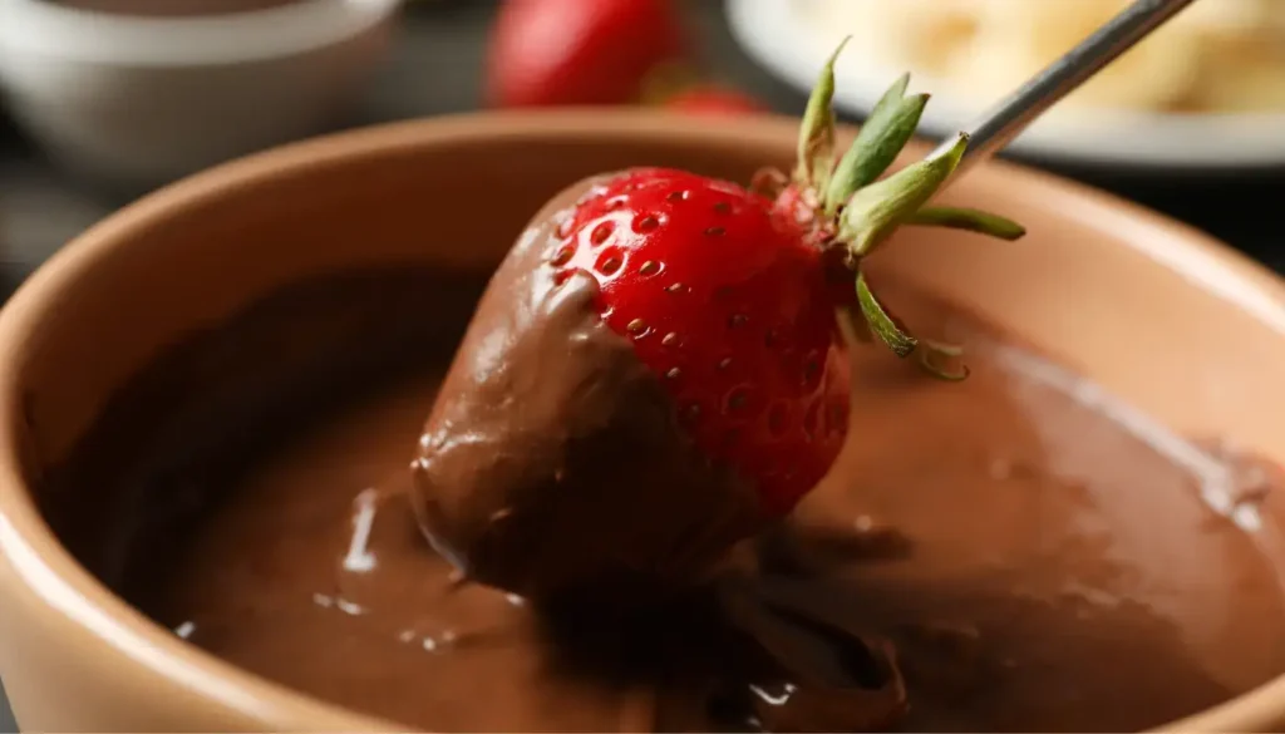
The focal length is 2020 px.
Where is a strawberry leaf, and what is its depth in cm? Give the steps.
Pixel: (818, 129)
Opposite edges: (810, 187), (843, 39)
Span in the image = √((843 − 810)² + (187 − 39)²) = 152 px
Physical span ≈ 1.2 cm
Depth = focal length × physical span / span in the image = 2020 × 1.2 / 152 = 15.9 cm
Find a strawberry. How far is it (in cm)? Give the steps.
Pixel: (673, 360)
Opposite edges: (446, 551), (965, 139)
Span in the image = √((965 − 446)² + (551 − 139)²) = 663 px
Physical span ≈ 5.0 cm
Depth = focal length × physical span / span in the image = 2020 × 5.0 / 663 = 15.2 cm
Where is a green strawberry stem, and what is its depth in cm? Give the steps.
Pixel: (880, 203)
Opposite edges: (840, 44), (931, 373)
Span in the image = √((931 − 840)² + (373 − 44)²) = 341 px
Physical span ≈ 2.6 cm
Depth = focal length × physical span / span in the image = 2020 × 2.6 / 341 = 15.4 cm
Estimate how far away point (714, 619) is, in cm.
16.5
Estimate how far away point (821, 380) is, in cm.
15.4
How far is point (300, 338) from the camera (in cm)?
20.1
